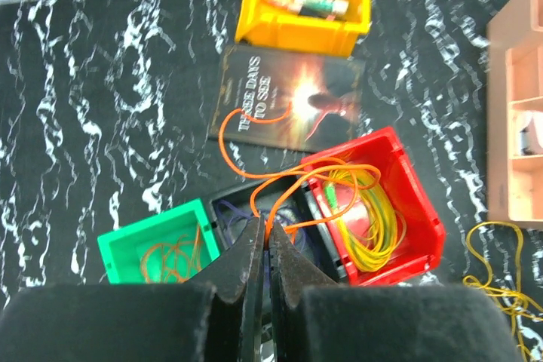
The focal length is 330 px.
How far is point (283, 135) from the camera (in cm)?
45.9
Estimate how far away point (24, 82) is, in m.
0.480
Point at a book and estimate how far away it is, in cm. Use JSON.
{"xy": [273, 78], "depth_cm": 47.2}
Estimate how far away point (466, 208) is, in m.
0.450
